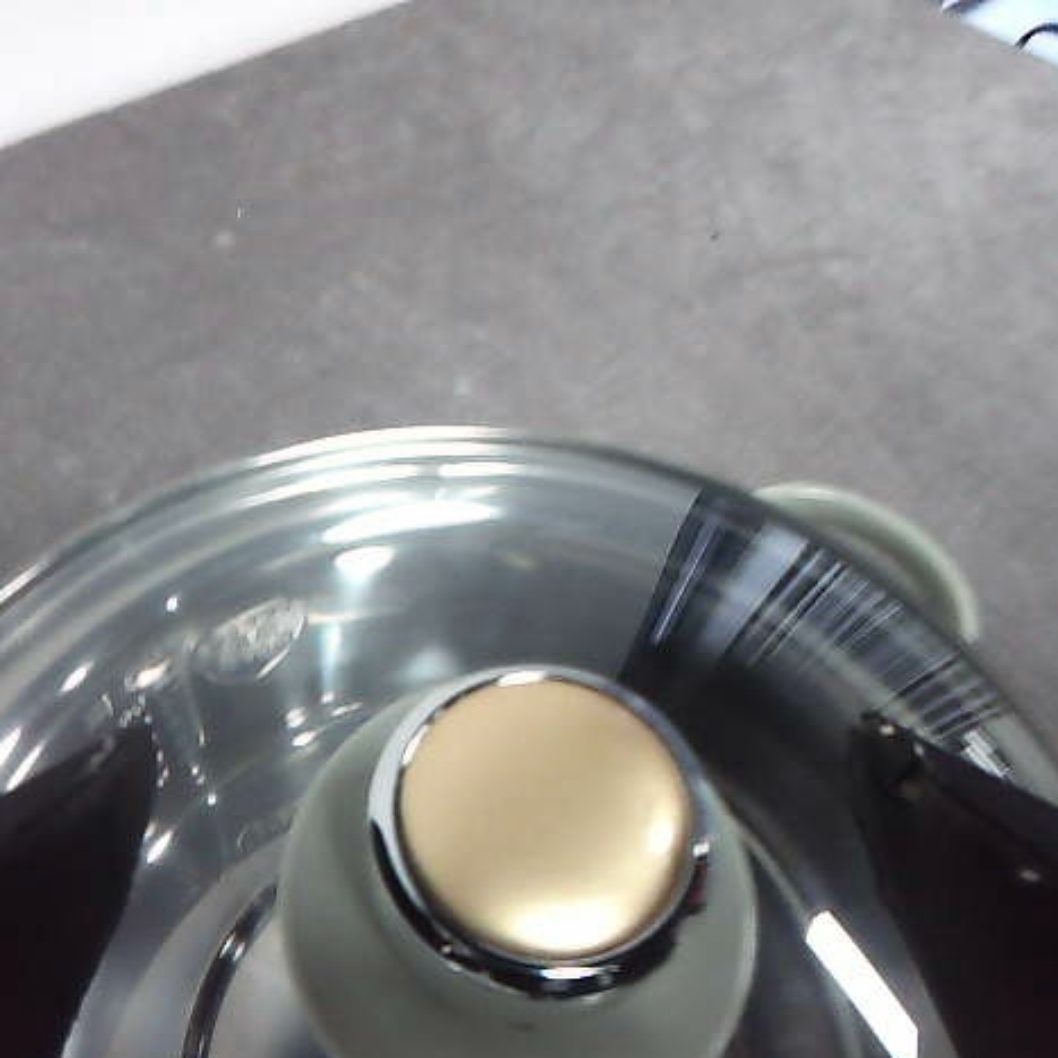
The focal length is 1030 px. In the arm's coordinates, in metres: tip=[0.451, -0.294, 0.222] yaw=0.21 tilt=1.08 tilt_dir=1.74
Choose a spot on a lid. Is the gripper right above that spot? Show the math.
Lid: at (331, 590)
Going straight down, the gripper lands at: (498, 800)
Gap right in the picture ≈ -0.036 m
Gap up in the picture ≈ 0.084 m
Picture right, in the arm's axes = (cos(yaw), sin(yaw)) = (cos(0.21), sin(0.21)) = (0.978, 0.208)
Picture up, in the arm's axes = (-sin(yaw), cos(yaw)) = (-0.208, 0.978)
Move = gap right × picture right + gap up × picture up = -0.036 × (0.978, 0.208) + 0.084 × (-0.208, 0.978) = (-0.053, 0.075) m
Target = tip + move = (0.451, -0.294) + (-0.053, 0.075) = (0.398, -0.219) m
Distance to move = √((-0.053)² + 0.075²) = 0.092 m
Lined up (within 0.02 m)? 0.092 ≥ 0.02, so no
